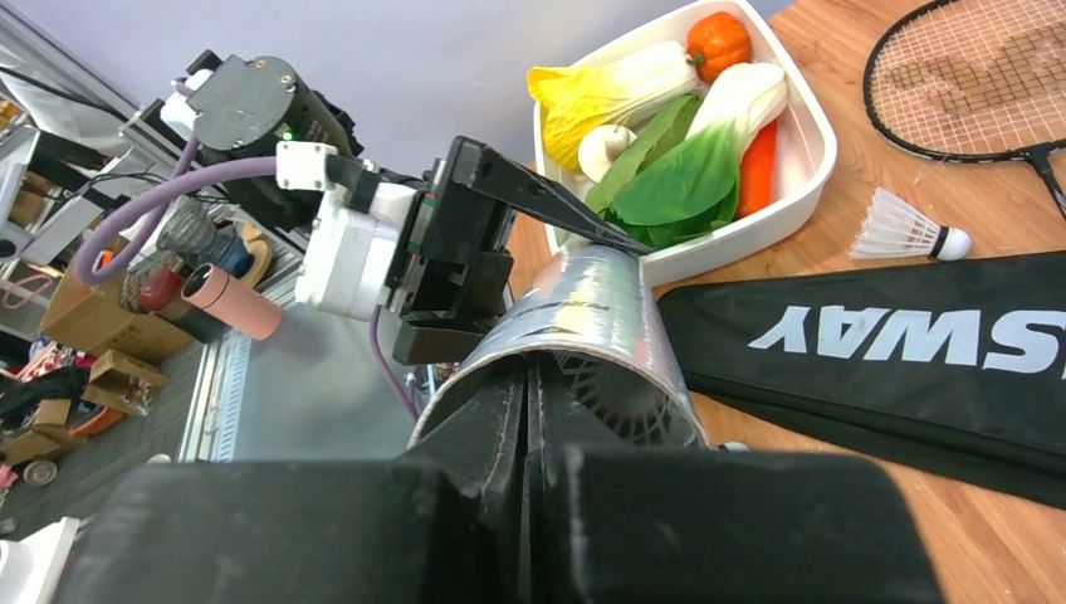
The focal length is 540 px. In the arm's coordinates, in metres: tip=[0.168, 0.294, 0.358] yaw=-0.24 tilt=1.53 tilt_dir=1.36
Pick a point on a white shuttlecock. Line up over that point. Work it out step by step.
White shuttlecock: at (900, 233)
Going straight down, the gripper lands at: (729, 573)
Gap right in the image ≈ 0.187 m
Gap up in the image ≈ 0.225 m
Image right, in the arm's axes = (cos(yaw), sin(yaw)) = (cos(-0.24), sin(-0.24)) = (0.971, -0.238)
Image up, in the arm's axes = (-sin(yaw), cos(yaw)) = (0.238, 0.971)
Move = gap right × image right + gap up × image up = 0.187 × (0.971, -0.238) + 0.225 × (0.238, 0.971) = (0.235, 0.174) m
New position = tip + move = (0.168, 0.294) + (0.235, 0.174) = (0.403, 0.468) m
Distance to move = √(0.235² + 0.174²) = 0.292 m
Lined up before moving (within 0.02 m)? 0.292 ≥ 0.02, so no
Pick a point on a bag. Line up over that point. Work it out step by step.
Bag: at (900, 361)
Going straight down, the gripper lands at: (729, 573)
Gap right in the image ≈ 0.154 m
Gap up in the image ≈ 0.130 m
Image right, in the arm's axes = (cos(yaw), sin(yaw)) = (cos(-0.24), sin(-0.24)) = (0.971, -0.238)
Image up, in the arm's axes = (-sin(yaw), cos(yaw)) = (0.238, 0.971)
Move = gap right × image right + gap up × image up = 0.154 × (0.971, -0.238) + 0.130 × (0.238, 0.971) = (0.180, 0.090) m
New position = tip + move = (0.168, 0.294) + (0.180, 0.090) = (0.348, 0.384) m
Distance to move = √(0.180² + 0.090²) = 0.201 m
Lined up before moving (within 0.02 m)? 0.201 ≥ 0.02, so no
